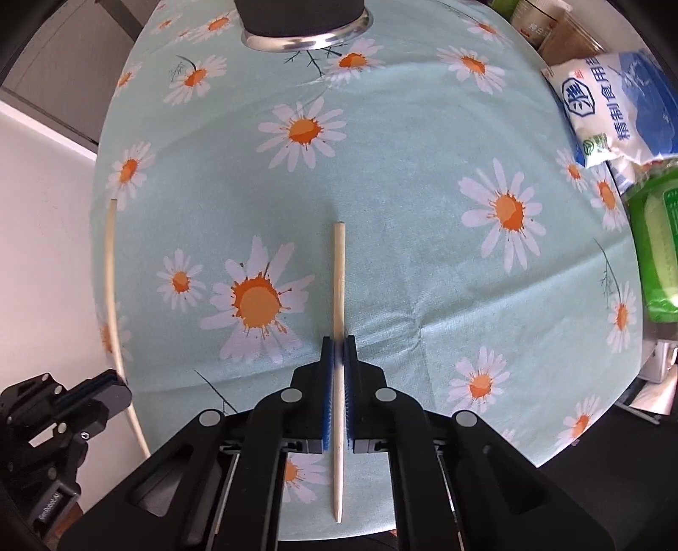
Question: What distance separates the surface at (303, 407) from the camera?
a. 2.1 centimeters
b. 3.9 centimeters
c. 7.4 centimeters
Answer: c

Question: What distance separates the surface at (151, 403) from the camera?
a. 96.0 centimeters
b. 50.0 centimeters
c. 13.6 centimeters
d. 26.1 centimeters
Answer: c

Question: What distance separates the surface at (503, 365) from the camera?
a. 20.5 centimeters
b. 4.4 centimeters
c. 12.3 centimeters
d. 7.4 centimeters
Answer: c

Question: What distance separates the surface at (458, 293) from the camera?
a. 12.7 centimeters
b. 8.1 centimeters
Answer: a

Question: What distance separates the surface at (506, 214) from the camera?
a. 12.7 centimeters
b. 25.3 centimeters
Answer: a

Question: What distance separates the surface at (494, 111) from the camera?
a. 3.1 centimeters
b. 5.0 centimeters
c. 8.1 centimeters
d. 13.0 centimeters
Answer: d

